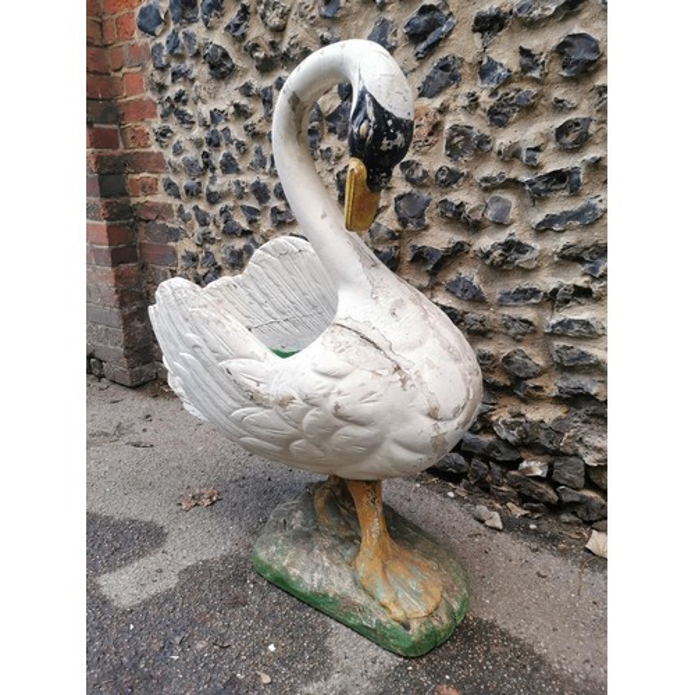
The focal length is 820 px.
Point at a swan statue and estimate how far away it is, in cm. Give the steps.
Location: (332, 332)
Edges: (307, 57), (395, 620)
Size in the image = √((395 - 307)² + (620 - 57)²) = 570 px
True size ≈ 106.0 cm
Depth = focal length × true size / size in the image = 820 × 106.0 / 570 = 152.5 cm
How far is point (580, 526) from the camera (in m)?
1.975
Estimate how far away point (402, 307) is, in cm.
152.1
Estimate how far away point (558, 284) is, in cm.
184.1
